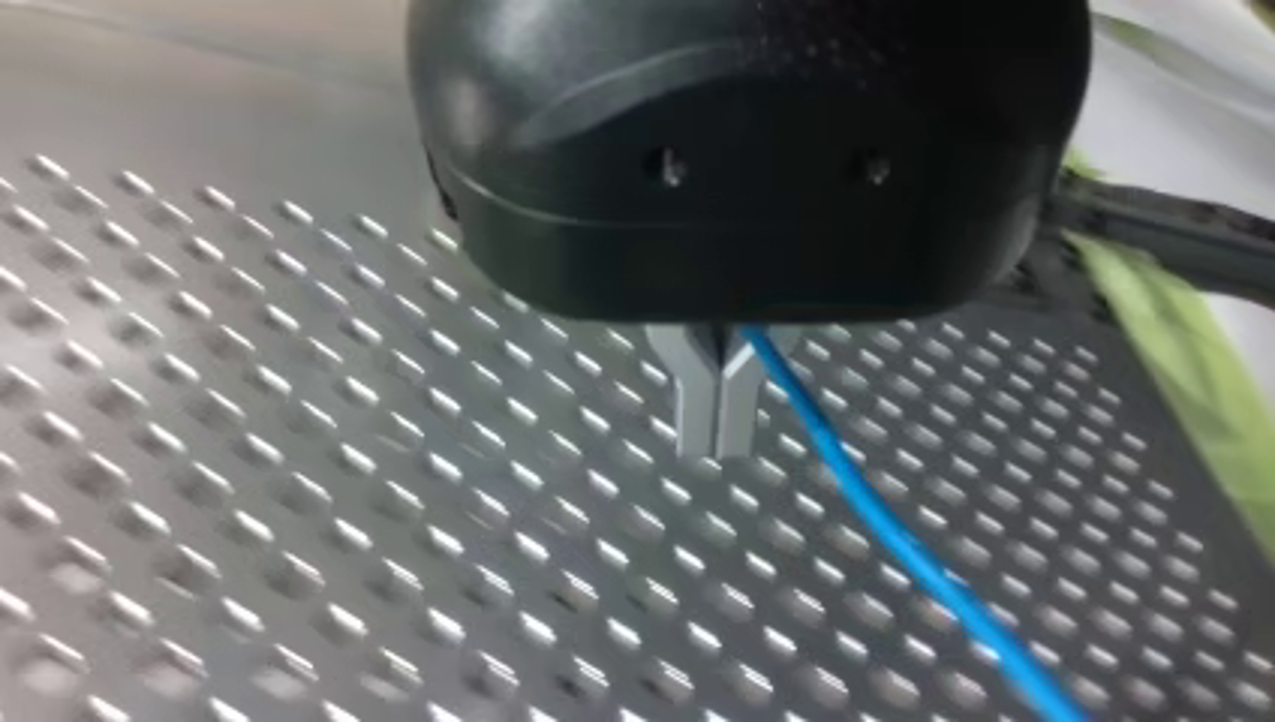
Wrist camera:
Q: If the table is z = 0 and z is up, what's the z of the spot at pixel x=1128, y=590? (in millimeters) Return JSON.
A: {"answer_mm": 0}
